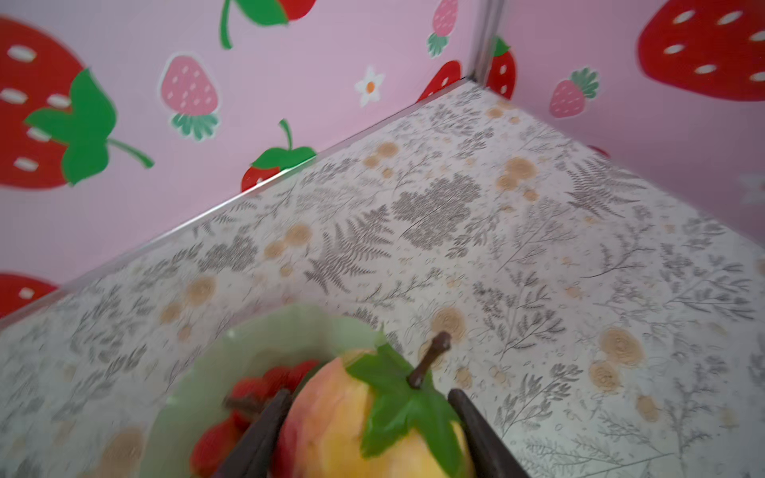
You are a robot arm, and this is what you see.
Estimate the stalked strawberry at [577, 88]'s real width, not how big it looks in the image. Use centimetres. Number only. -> 5.4
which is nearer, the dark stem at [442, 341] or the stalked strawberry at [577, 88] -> dark stem
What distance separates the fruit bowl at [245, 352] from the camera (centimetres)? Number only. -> 27.1
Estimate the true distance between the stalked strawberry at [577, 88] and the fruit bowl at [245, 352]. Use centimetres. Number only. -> 61.5
